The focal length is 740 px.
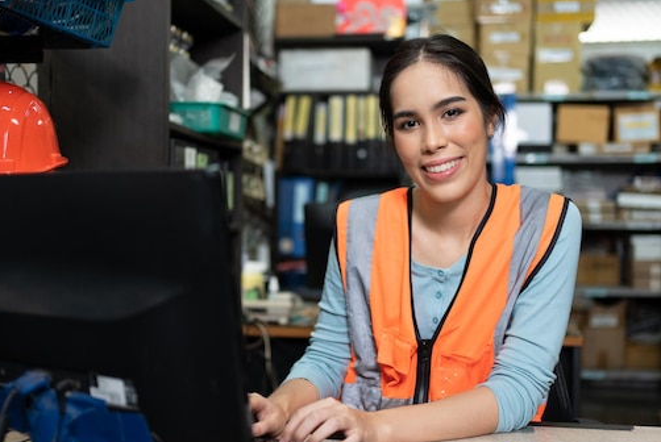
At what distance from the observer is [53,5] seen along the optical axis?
1.26 metres

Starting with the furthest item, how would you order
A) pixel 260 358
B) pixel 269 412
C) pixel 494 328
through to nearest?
1. pixel 260 358
2. pixel 494 328
3. pixel 269 412

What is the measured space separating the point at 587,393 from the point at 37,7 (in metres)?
4.31

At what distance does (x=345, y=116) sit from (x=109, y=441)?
3772 mm

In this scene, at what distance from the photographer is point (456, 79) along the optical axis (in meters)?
1.40

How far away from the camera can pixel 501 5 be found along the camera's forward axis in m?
4.94

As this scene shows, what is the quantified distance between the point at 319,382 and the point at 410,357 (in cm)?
17

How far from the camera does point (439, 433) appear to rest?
1.08 m

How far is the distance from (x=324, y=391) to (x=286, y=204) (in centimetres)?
325

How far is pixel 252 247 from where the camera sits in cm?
406

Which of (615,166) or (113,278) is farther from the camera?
(615,166)

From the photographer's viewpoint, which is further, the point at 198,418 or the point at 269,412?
the point at 269,412

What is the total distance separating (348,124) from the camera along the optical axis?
14.5 ft

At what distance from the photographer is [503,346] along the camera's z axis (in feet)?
4.21

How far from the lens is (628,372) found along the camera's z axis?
4.91m

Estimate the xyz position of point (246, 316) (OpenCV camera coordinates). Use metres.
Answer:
(-0.28, 0.32, 2.46)

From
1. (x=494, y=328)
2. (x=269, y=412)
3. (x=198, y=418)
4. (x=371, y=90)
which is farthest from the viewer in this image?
(x=371, y=90)

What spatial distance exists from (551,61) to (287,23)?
1799mm

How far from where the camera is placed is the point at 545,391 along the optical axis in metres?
1.24

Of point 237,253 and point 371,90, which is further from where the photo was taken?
point 371,90

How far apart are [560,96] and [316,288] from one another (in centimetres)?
291

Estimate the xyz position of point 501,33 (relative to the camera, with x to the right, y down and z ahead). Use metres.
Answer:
(1.14, -1.26, 4.93)

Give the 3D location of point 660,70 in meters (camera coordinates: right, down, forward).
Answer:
(2.24, -1.02, 4.98)
